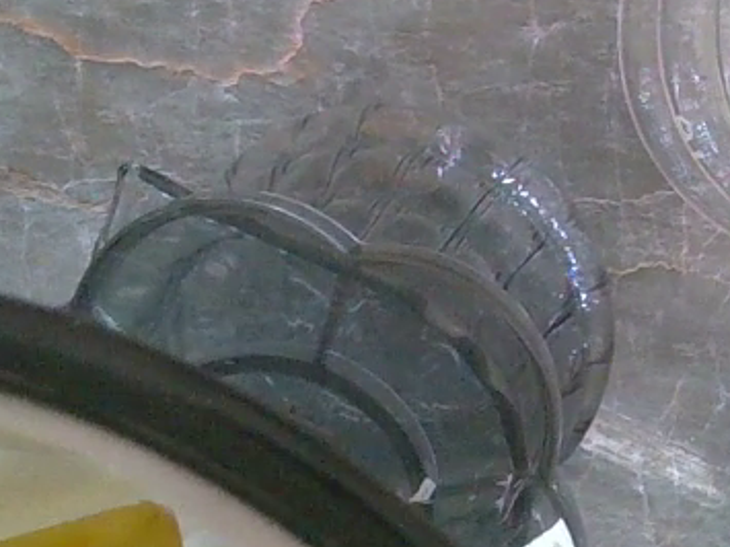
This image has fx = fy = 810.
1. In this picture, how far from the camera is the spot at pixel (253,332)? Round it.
Looks like 5 in.
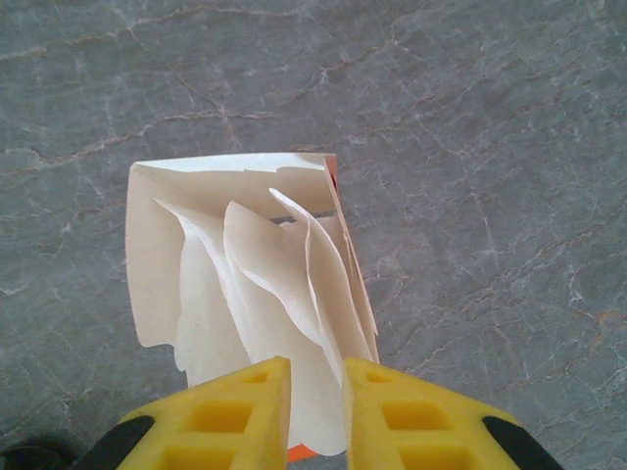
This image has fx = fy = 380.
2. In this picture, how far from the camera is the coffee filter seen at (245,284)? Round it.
Looks like 4 in.
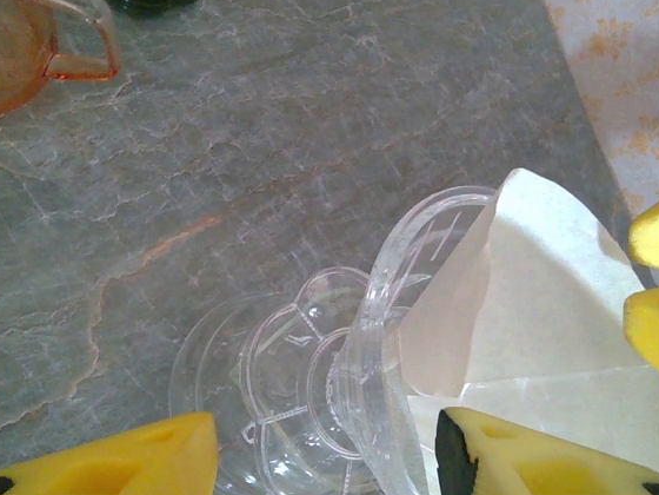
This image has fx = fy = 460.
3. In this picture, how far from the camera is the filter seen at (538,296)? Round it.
Looks like 6 in.
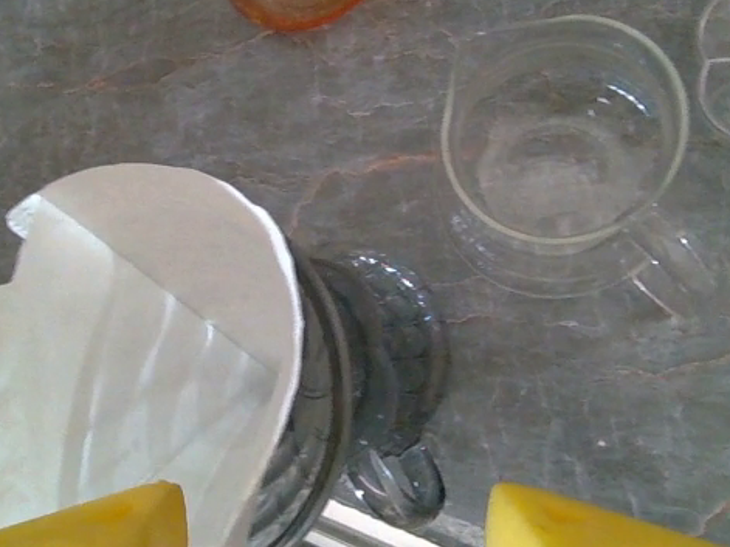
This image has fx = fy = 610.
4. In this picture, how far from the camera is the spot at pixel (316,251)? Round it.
Looks like 13 in.
